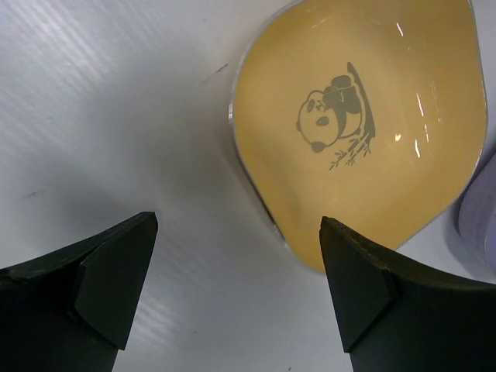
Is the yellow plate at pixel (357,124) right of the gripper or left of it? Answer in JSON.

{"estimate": "right"}

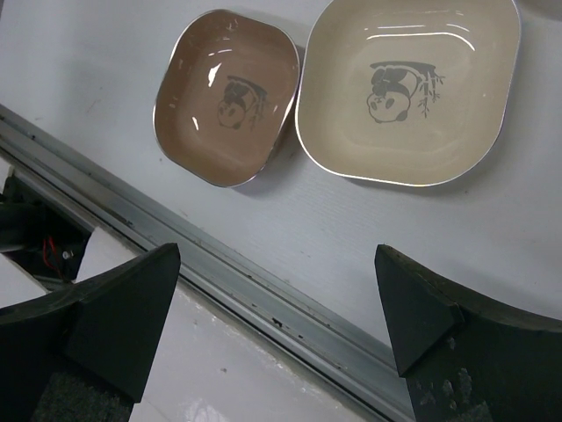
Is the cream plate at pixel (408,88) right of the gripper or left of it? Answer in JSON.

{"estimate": "right"}

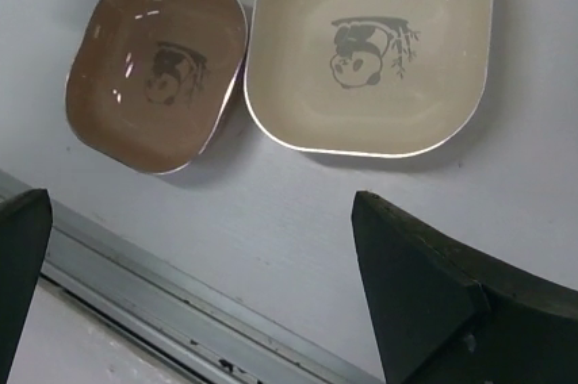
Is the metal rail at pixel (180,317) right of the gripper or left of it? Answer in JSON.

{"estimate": "left"}

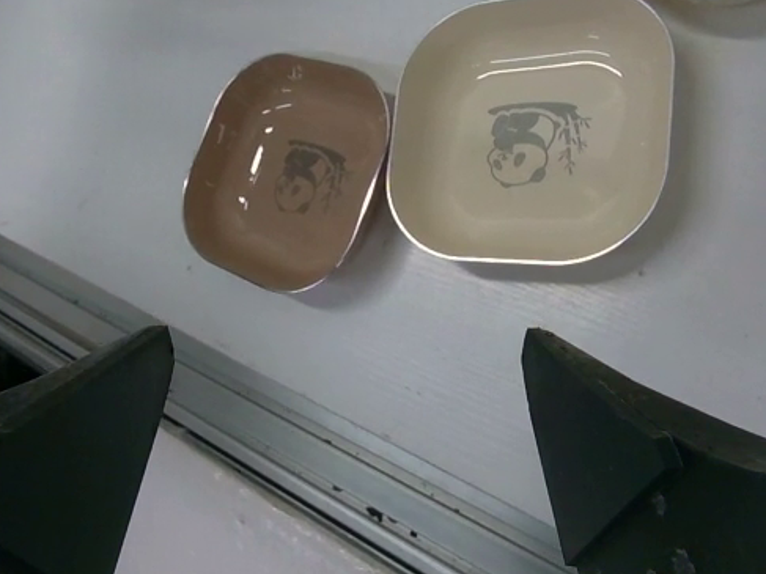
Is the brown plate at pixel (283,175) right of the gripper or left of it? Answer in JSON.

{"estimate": "left"}

